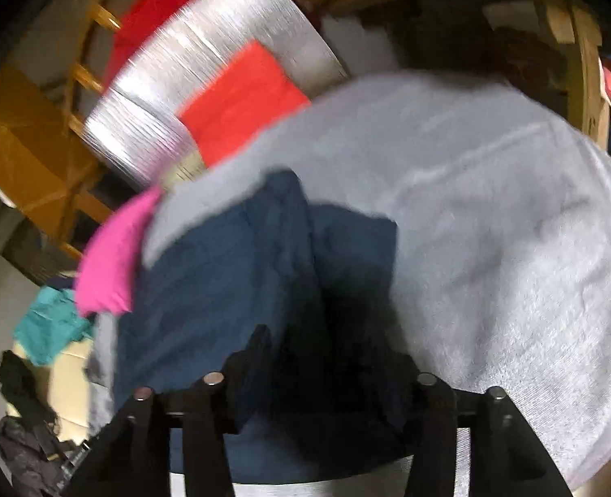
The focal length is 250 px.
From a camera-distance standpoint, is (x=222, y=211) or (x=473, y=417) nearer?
(x=473, y=417)

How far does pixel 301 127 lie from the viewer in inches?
19.71

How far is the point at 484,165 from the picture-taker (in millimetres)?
195

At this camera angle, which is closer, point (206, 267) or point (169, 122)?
point (206, 267)

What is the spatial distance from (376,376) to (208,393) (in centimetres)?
5.6

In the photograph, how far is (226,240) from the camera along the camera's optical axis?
268 mm

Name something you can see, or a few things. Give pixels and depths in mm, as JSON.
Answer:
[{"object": "navy garment", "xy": [231, 272], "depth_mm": 233}]

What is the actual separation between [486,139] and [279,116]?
23.65 inches

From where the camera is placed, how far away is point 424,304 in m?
0.167

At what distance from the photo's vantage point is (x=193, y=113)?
0.752 meters

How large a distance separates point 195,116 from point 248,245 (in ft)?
2.526

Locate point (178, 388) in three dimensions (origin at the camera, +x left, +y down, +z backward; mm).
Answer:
(118, 124, -181)

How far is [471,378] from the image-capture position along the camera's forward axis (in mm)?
114

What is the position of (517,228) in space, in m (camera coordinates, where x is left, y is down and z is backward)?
(-0.162, -0.019, -0.142)

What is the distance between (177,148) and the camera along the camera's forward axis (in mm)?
901

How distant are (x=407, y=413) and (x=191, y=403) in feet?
0.217

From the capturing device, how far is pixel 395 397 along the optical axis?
6.5 cm

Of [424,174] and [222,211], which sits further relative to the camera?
[222,211]
